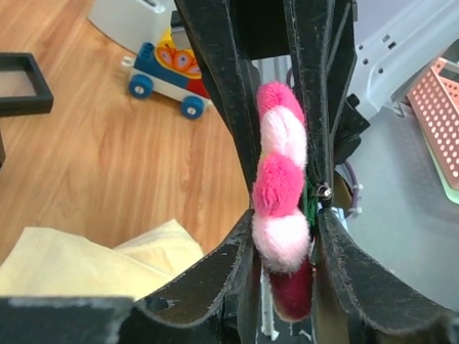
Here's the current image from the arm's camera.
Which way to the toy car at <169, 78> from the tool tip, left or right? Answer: Left
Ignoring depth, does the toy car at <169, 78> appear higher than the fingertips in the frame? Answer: Yes
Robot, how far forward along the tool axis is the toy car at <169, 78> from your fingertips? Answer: 0.322m
